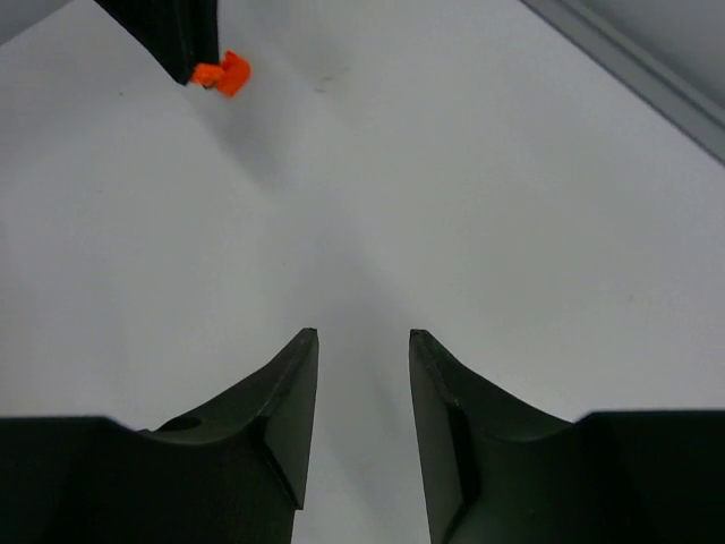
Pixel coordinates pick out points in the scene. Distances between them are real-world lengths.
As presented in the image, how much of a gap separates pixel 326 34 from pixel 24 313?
436mm

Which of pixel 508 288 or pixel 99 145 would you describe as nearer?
pixel 508 288

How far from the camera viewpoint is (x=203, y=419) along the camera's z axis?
3.06 inches

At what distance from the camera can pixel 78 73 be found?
54.7 centimetres

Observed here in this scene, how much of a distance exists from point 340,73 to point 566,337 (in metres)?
0.35

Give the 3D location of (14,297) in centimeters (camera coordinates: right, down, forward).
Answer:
(-36.4, 2.0, 44.9)

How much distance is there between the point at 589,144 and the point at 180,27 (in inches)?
13.79

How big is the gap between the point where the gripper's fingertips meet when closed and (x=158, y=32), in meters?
0.23

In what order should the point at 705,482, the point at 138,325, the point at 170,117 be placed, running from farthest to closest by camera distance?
the point at 170,117 > the point at 138,325 > the point at 705,482

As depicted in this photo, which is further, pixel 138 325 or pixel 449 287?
pixel 138 325

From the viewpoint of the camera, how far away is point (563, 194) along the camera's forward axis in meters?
0.40

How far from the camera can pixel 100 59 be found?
0.55 meters

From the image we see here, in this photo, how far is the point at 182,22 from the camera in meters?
0.25

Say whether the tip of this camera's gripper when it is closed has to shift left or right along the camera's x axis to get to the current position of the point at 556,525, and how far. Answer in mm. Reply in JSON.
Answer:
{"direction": "right", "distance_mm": 21}

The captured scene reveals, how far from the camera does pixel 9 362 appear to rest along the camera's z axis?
426 millimetres

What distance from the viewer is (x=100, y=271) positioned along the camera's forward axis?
0.44 metres

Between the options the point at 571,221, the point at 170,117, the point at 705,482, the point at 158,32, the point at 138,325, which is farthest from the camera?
the point at 170,117

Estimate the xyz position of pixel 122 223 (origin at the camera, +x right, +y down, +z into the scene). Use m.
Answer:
(-0.258, -0.056, 0.460)

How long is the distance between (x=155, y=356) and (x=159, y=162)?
213 mm

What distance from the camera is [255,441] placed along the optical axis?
0.226ft

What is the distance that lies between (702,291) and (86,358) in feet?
1.77

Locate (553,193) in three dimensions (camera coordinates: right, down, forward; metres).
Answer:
(0.164, -0.076, 0.400)

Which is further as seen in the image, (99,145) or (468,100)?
(99,145)

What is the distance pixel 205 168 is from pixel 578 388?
409 mm

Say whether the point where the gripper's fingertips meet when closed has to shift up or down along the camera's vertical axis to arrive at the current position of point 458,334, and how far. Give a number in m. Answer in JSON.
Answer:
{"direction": "down", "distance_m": 0.026}

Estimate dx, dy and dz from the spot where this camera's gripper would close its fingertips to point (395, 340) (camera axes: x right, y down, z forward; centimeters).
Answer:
(2.4, 3.2, 22.8)

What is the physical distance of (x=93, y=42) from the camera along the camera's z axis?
0.56 m
